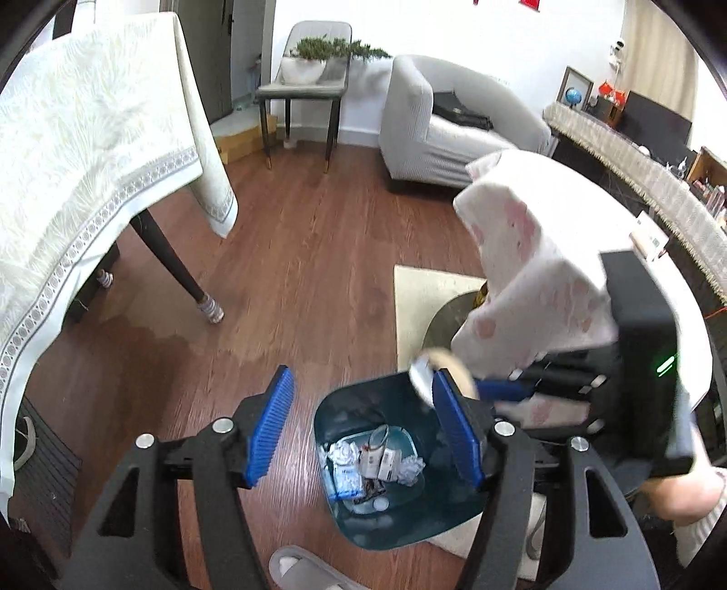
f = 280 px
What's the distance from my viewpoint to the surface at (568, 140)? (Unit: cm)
approx. 107.6 centimeters

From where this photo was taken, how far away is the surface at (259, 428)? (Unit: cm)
approx. 7.7 centimeters

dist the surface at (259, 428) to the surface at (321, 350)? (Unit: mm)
approx. 613 millimeters

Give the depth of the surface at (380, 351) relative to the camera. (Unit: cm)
approx. 69.8 centimeters

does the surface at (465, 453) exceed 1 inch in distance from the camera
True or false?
true

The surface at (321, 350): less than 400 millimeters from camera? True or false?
false

